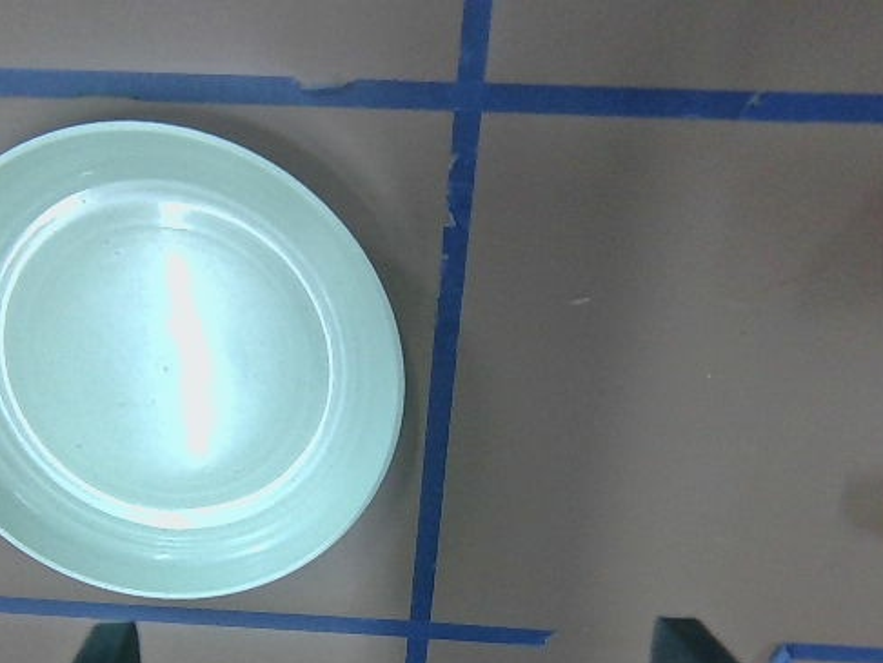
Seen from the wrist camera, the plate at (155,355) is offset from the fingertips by 8.8 cm to the left.
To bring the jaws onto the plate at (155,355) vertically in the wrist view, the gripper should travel 3.1 cm up.
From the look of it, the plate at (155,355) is 34.7 cm from the camera.
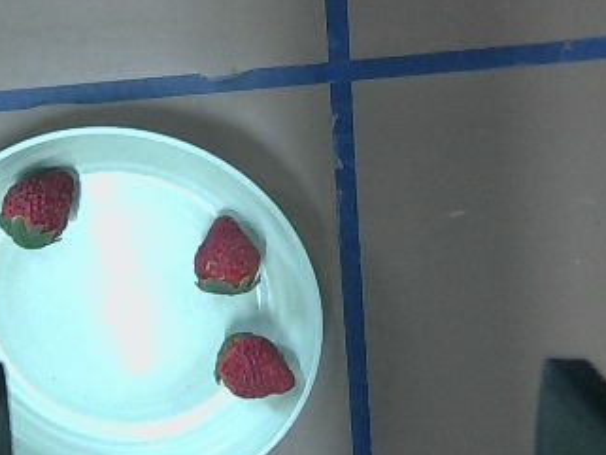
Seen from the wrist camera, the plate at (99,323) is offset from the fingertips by 7.1 cm to the left.
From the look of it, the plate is 43.8 cm from the camera.
